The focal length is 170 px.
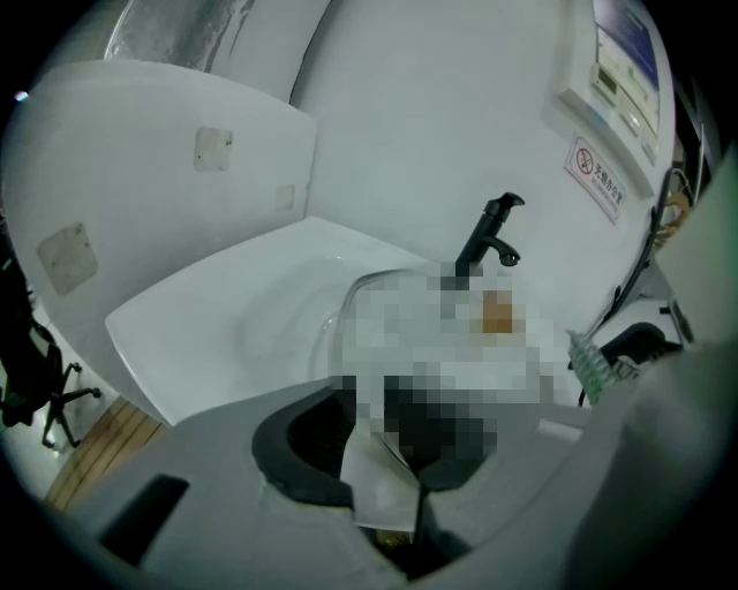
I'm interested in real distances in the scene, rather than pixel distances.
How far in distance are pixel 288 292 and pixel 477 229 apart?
314 millimetres

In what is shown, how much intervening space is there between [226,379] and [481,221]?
385 millimetres

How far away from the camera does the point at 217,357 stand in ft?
0.333

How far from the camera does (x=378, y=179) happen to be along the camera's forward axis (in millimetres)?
349

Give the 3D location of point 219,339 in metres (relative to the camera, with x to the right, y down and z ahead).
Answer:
(-0.122, 0.039, 0.113)

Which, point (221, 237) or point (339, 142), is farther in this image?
point (339, 142)

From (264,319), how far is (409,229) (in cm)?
35.1

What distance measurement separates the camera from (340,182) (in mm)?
368

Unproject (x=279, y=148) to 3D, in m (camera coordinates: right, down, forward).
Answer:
(-0.167, -0.266, 0.245)

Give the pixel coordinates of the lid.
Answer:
(347, 312)

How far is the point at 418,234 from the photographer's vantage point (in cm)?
38.9

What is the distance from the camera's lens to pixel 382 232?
1.328 ft

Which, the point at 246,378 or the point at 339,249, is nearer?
the point at 246,378

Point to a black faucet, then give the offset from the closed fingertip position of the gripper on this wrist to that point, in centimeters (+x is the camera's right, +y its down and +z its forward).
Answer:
(490, 236), offset (19.1, -14.5, 13.8)

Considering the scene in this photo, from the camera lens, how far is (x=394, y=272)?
0.866 feet

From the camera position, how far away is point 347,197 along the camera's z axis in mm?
383

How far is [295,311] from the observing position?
176mm

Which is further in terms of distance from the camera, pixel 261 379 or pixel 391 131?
pixel 391 131

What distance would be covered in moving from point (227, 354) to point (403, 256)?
0.334m
